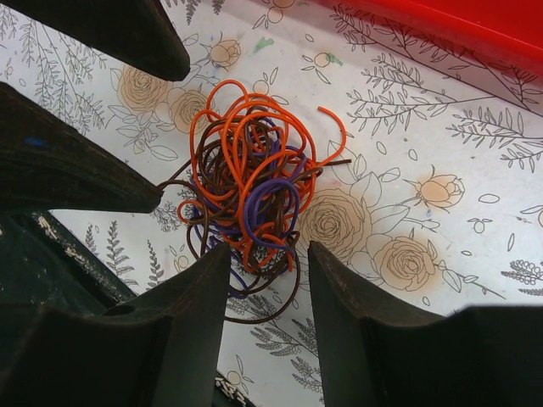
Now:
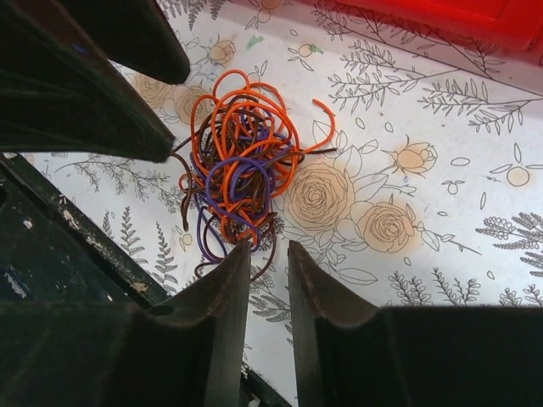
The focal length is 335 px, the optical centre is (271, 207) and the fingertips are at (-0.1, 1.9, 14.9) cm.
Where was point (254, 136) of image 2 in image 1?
[267, 152]
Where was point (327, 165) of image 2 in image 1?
[343, 192]
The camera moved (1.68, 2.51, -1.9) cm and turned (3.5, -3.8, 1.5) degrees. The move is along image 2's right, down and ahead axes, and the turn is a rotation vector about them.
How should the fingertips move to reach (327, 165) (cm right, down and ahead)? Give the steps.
Match in image 1: (343, 192)
Lens distortion: small
Without the rotation = (343, 192) rotated by (-3.5, 3.8, -1.5) degrees = (366, 210)
Shift in y = 210 - 165 = 45 px
Pixels from centre = 210 - 207 = 3 px
Depth = (focal length × move down - pixels from centre × move ahead) / shift = (335 × 2.51 - 3 × (-1.9)) / 45 = (840.85 - (-5.7)) / 45 = 846.55 / 45 = 18.8 cm
Right of the camera = (x - centre x) × depth / focal length = (327 - 271) × 18.8 / 335 = 3.1 cm
Down from the camera = (y - centre y) × depth / focal length = (165 - 207) × 18.8 / 335 = -2.4 cm
Offset = (right, down, depth) - fingertips = (3.1, -2.4, 18.8) - (-0.1, 1.9, 14.9) = (3.2, -4.3, 3.9) cm
If I closed now, would that point be between the fingertips? no
